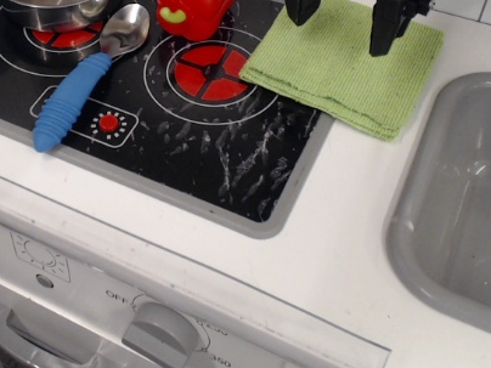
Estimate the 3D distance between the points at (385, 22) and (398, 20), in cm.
0.8
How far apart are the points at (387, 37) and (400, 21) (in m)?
0.015
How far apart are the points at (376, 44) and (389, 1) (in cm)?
3.7
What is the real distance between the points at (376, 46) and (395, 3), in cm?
4.0
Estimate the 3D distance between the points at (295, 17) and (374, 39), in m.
0.056
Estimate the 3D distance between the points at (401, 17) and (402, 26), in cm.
3.2
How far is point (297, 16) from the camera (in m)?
0.476
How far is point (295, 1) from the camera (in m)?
0.467
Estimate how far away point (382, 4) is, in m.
0.421
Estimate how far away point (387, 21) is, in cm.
42.6
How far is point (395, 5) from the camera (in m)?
0.415
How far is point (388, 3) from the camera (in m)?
0.417
